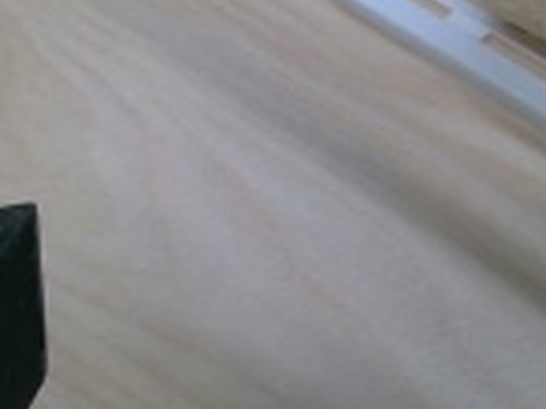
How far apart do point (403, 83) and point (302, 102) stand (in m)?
0.02

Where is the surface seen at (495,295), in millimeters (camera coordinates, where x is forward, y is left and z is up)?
(150, -41, -17)

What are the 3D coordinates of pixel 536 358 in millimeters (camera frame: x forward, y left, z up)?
(144, -47, -27)

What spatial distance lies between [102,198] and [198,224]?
0.02 metres

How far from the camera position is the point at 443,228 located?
156 mm

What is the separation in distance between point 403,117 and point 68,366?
0.08 m

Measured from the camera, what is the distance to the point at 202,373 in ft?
0.48

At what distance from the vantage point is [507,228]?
0.510 feet

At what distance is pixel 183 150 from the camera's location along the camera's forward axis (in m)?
0.17

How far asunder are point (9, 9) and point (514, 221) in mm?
121

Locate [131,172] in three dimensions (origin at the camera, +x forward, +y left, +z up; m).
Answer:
(0.165, 0.029, 0.006)

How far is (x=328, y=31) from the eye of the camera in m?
0.18

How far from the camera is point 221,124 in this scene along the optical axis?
169mm

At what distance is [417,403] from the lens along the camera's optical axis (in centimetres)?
14.2

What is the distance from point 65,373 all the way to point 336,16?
9.5 centimetres

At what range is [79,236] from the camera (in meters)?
0.16

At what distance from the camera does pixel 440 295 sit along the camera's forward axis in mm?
150
